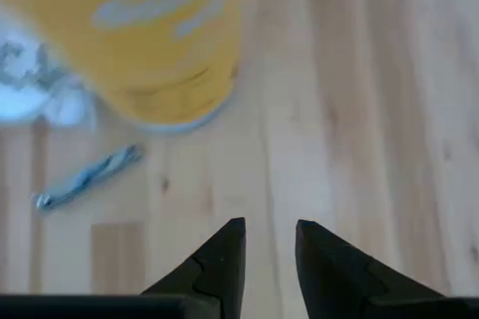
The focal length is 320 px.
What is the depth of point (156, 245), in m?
0.232
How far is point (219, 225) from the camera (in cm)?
23.6
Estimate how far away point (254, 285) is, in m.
0.230
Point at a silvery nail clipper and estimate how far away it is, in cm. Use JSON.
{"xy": [102, 169], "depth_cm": 23.7}
